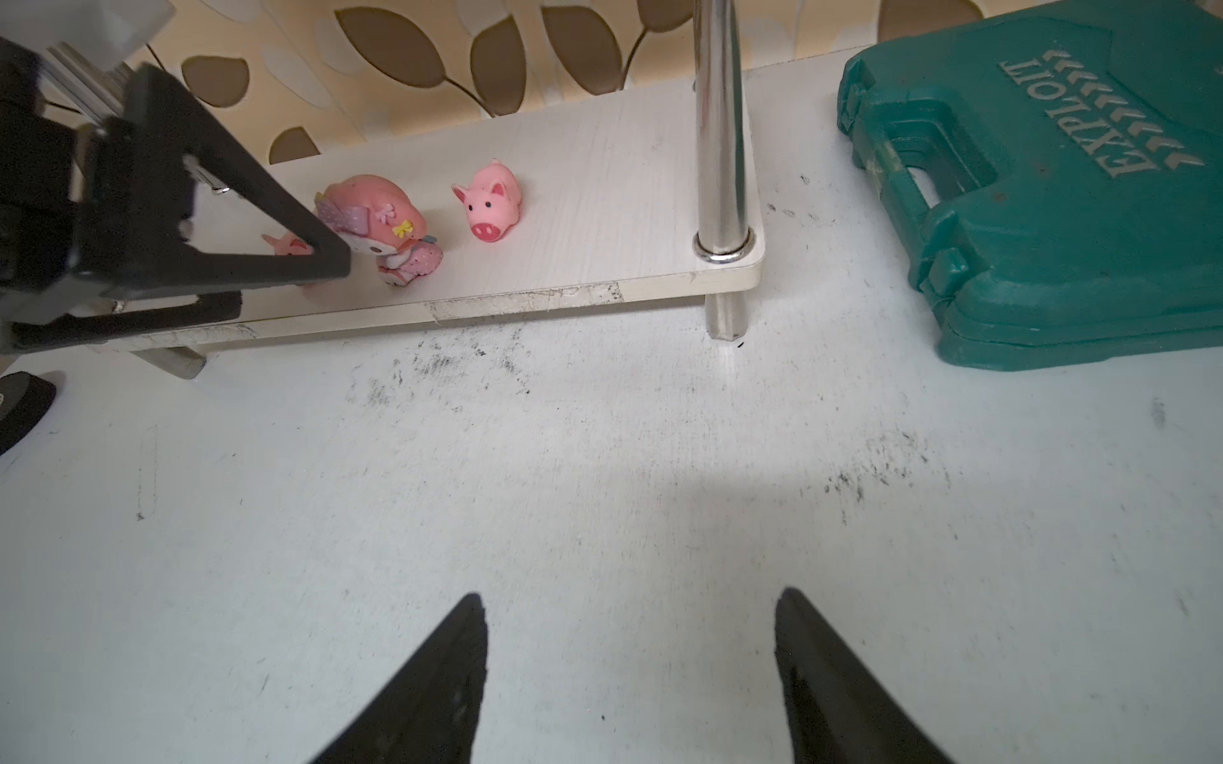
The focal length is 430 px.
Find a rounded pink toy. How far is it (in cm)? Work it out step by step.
Pixel: (494, 195)
Opposite edges: (467, 217), (518, 185)
Apparent size = √((518 − 467)² + (217 − 185)²) = 60 px
Real size ≈ 3.7 cm
Distance = focal length × real size / apparent size = 430 × 3.7 / 60 = 26.5 cm
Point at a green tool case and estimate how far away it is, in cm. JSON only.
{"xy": [1055, 109], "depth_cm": 22.7}
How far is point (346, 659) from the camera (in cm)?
22.2
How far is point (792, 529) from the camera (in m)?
0.207
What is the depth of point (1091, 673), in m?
0.156
